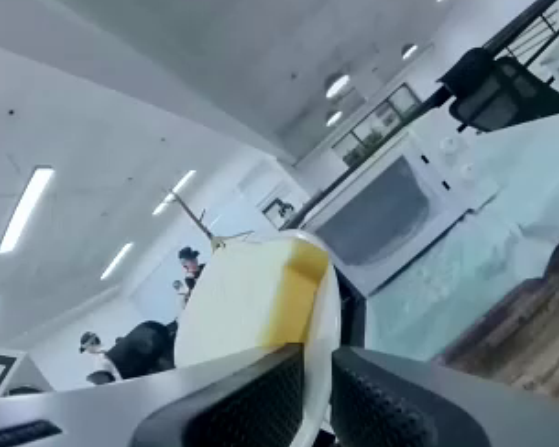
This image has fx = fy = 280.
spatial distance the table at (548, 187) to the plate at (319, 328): 55.7 centimetres
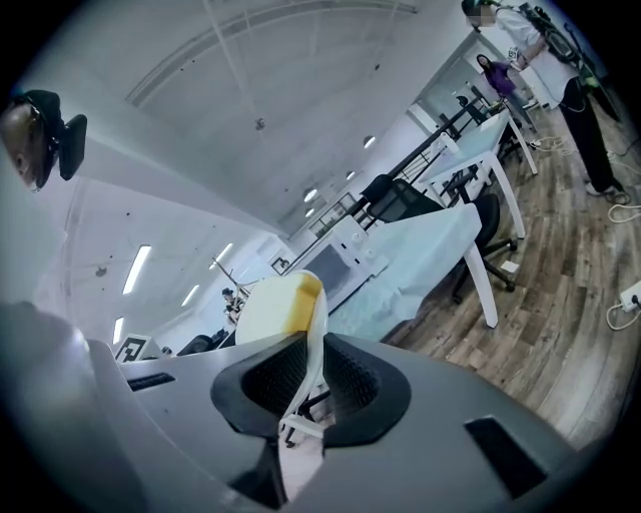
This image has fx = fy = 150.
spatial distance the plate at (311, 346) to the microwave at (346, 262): 49.5 centimetres
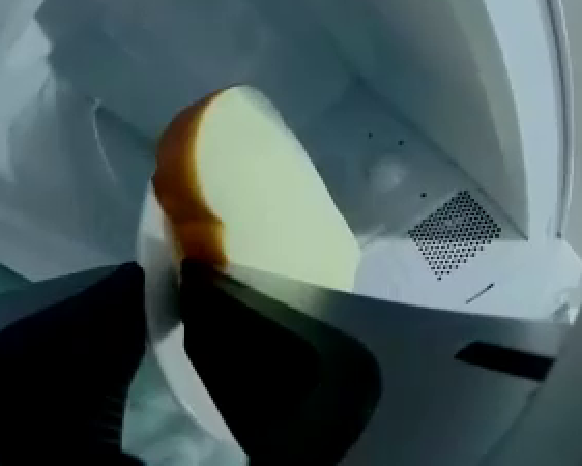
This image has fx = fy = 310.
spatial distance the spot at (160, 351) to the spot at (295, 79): 32.4 centimetres
